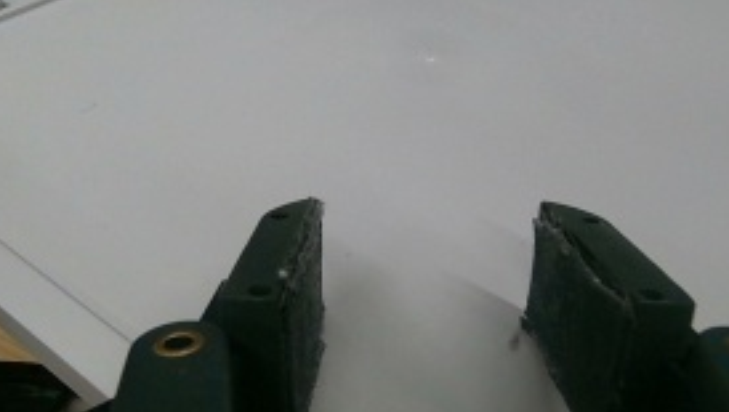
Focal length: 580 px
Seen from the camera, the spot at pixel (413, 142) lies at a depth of 15.6 cm.
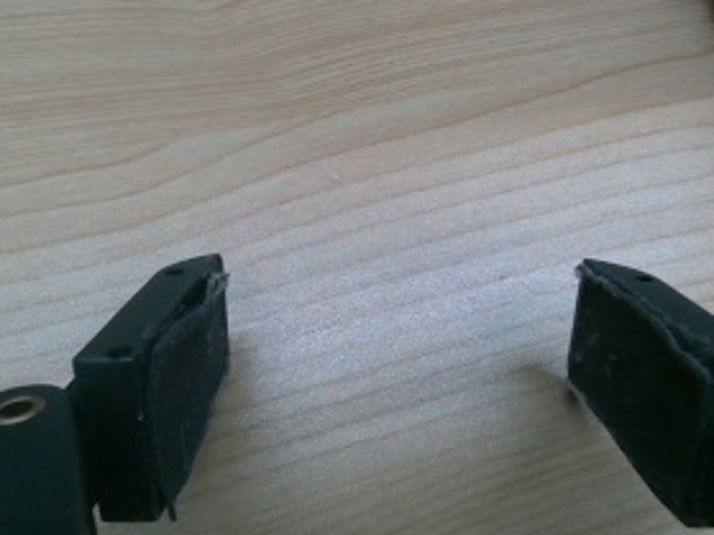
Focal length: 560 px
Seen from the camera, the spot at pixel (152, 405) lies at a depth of 6.5 cm.
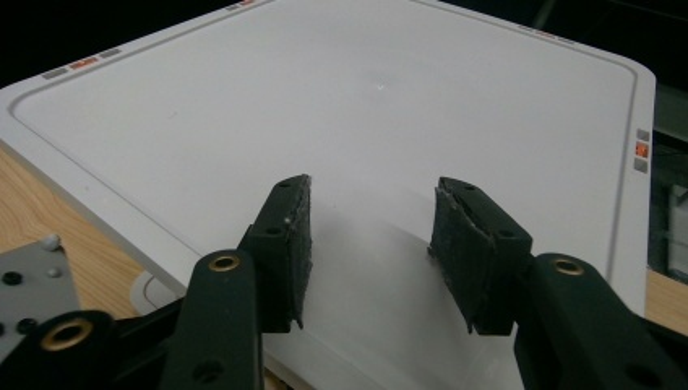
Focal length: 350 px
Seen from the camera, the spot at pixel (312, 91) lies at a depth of 17.5 cm.
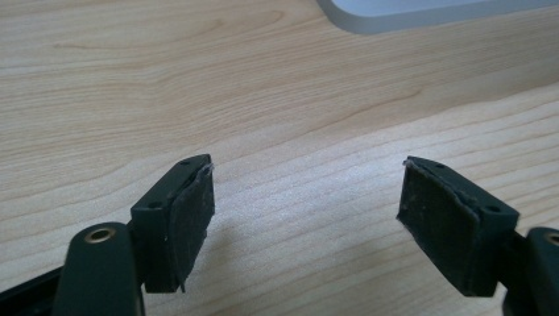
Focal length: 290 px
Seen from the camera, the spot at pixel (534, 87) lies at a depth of 16.7 cm.
